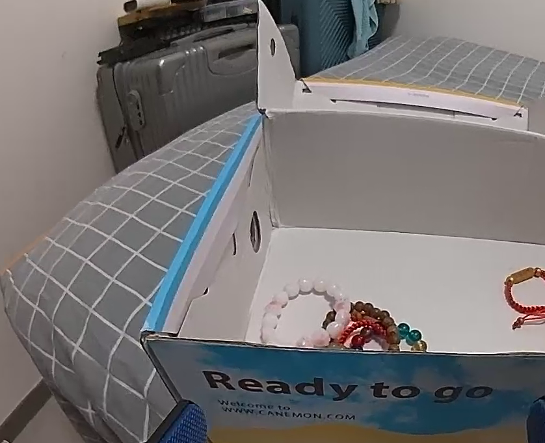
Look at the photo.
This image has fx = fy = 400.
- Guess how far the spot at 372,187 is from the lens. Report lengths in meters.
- It's roughly 0.352 meters from the lens.
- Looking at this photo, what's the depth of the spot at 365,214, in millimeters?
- 370 millimeters from the camera.
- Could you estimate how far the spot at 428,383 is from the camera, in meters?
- 0.141 meters from the camera.
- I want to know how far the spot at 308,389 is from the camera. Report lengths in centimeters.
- Close to 15.6 centimeters.
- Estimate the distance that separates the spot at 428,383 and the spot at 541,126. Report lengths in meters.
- The distance is about 0.481 meters.
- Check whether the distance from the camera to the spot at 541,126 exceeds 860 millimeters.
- No
